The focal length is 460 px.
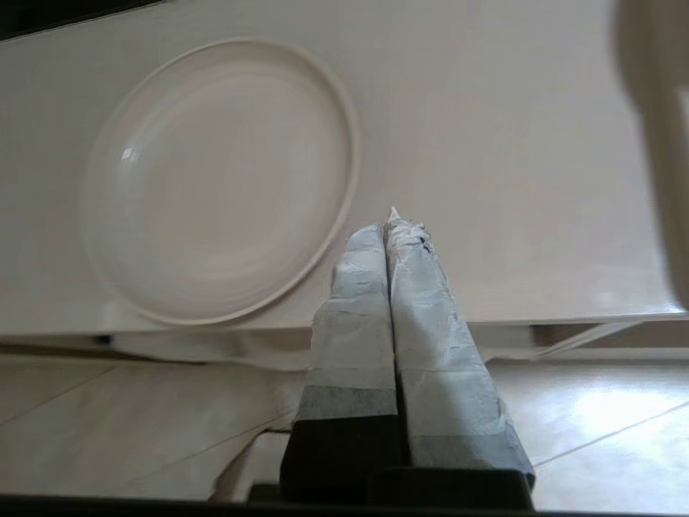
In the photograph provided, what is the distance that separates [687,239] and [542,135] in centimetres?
9.6

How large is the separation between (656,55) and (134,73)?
0.367m

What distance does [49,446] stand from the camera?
1419 millimetres

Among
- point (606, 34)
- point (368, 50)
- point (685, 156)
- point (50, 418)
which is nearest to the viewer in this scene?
point (685, 156)

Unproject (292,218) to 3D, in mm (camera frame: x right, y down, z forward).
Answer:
(-34, -26, 308)

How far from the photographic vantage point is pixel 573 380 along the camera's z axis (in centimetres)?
101.9

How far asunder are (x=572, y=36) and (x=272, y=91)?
201 millimetres

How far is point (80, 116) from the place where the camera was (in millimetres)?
381

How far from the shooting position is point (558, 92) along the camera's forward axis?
281mm

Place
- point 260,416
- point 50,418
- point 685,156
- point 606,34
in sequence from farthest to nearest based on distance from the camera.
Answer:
point 50,418 → point 260,416 → point 606,34 → point 685,156

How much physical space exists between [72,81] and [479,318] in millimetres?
382

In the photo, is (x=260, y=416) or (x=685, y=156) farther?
(x=260, y=416)

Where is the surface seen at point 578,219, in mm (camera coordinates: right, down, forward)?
(133, -22, 261)

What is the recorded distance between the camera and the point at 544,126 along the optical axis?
0.914 feet

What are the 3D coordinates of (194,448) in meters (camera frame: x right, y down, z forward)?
(-0.411, 0.523, 1.272)

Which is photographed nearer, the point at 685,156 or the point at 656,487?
the point at 685,156

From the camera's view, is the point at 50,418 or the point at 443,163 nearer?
the point at 443,163

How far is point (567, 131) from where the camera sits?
0.274m

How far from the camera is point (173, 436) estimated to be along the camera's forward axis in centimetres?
129.8

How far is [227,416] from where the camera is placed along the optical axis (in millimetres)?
1265

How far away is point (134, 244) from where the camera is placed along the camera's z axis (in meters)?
0.329

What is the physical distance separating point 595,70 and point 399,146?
12.6 cm

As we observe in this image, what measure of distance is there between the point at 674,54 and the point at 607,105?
0.127 ft
